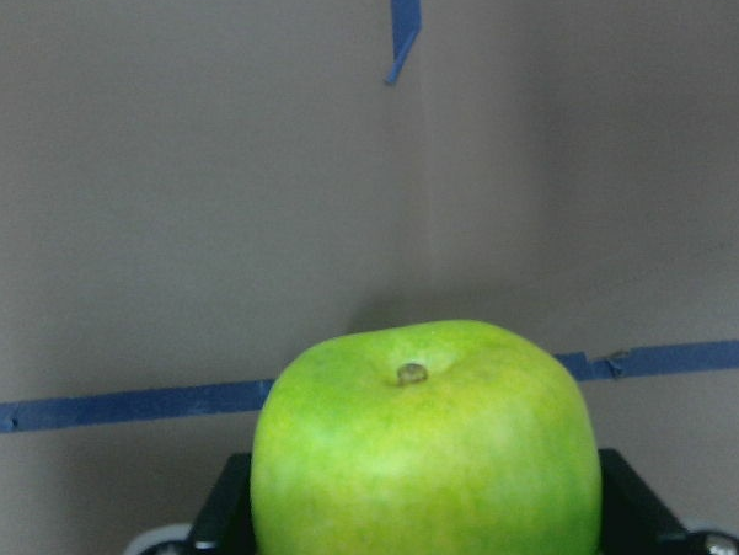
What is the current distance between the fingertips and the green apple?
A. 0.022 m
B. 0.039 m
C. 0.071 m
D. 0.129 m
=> B.
